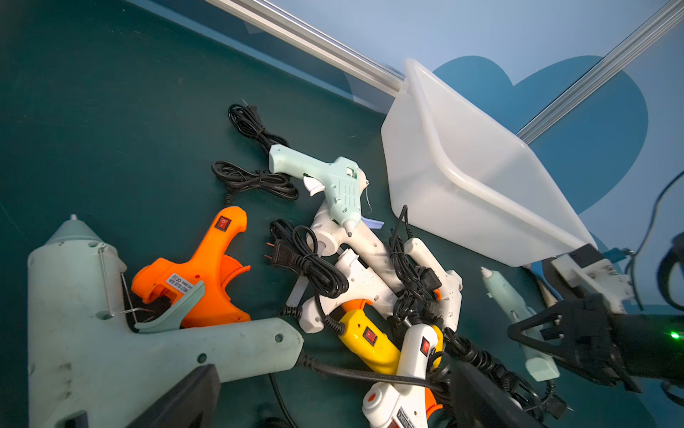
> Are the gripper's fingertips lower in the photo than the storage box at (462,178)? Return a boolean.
true
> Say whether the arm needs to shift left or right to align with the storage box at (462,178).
right
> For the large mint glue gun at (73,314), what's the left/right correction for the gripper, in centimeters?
left 15cm
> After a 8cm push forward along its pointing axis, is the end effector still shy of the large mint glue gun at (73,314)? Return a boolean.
false
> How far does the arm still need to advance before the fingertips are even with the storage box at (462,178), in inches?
about 8in
